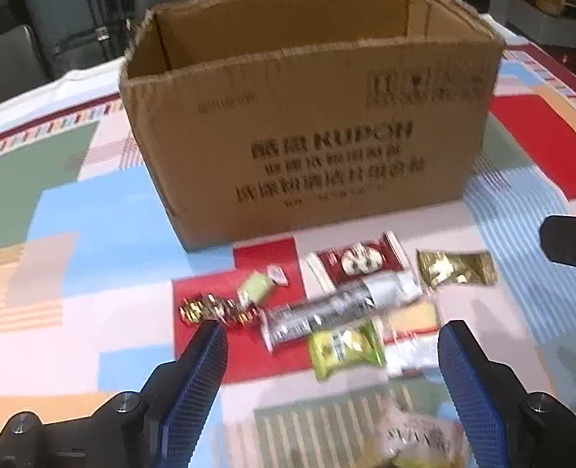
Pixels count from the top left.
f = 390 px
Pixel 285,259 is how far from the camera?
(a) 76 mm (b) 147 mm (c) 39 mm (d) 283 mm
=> d
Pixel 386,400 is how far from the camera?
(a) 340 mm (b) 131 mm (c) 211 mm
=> c
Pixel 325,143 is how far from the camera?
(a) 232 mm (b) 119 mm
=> a
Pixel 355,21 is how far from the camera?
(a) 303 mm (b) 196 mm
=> a
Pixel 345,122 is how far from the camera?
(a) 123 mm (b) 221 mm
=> b
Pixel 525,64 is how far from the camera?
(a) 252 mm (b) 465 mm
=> b
